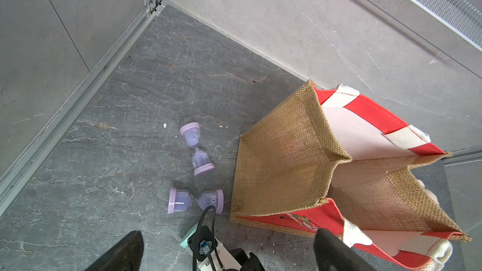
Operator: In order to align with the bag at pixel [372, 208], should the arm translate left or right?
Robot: Right
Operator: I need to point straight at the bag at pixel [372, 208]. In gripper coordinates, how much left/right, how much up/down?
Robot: 9.6 in to the right, 5.6 in down
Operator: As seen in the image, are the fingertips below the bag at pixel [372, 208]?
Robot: Yes
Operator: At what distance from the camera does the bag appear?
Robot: About 11.8 in
